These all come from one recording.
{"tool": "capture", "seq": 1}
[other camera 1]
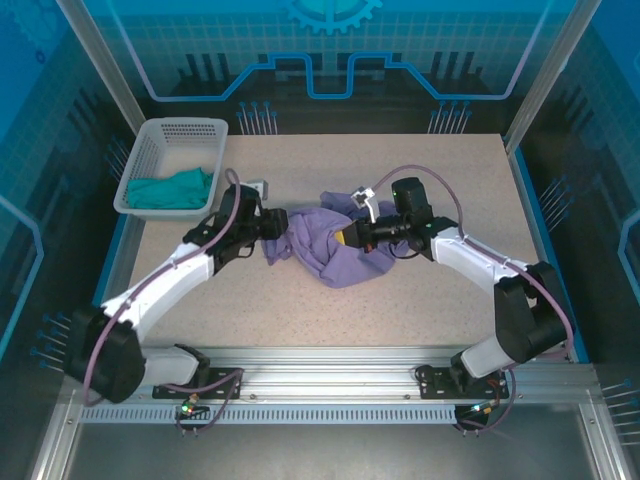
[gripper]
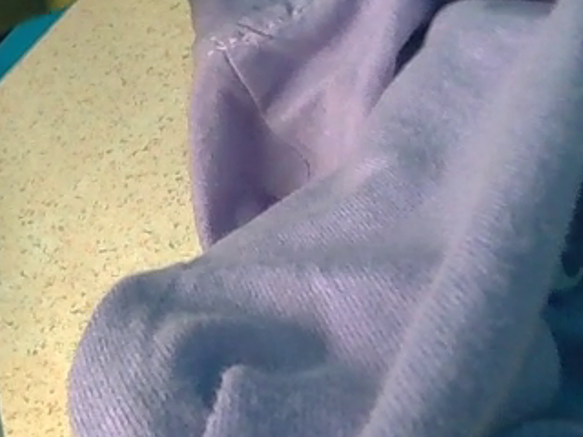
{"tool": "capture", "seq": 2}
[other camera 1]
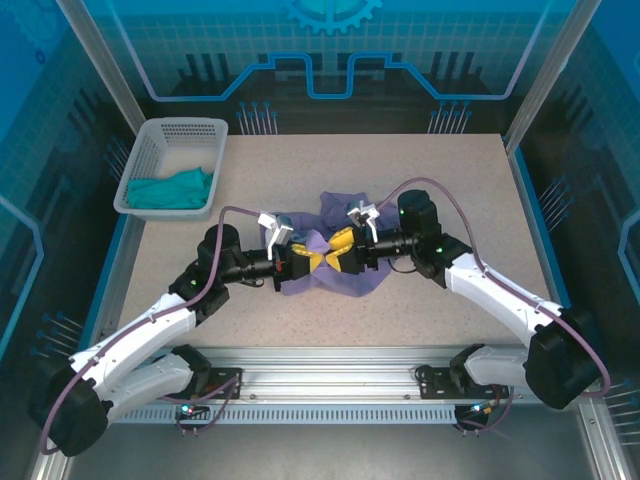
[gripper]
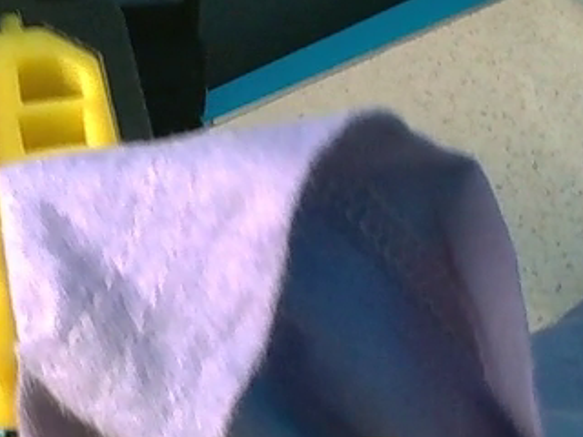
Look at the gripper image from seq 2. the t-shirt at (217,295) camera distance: 8 cm.
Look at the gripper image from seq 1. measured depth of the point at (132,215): 41 cm.
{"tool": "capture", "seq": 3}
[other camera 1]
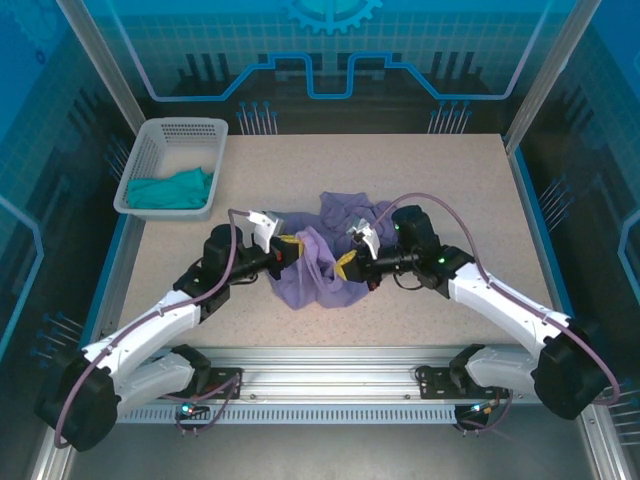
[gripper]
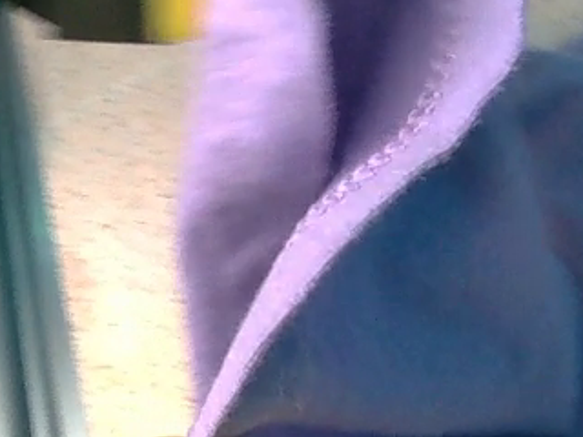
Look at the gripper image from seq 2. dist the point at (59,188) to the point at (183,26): 9 cm.
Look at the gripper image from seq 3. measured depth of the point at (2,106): 50 cm.
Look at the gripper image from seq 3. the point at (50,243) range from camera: 40 cm.
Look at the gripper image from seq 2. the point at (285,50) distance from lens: 72 cm.
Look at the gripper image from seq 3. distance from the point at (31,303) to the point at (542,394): 27 cm.
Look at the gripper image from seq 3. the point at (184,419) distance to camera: 32 cm.
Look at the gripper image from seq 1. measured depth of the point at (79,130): 49 cm.
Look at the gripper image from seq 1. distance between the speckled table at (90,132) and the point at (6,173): 9 cm.
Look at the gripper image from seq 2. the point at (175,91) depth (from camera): 17 cm.
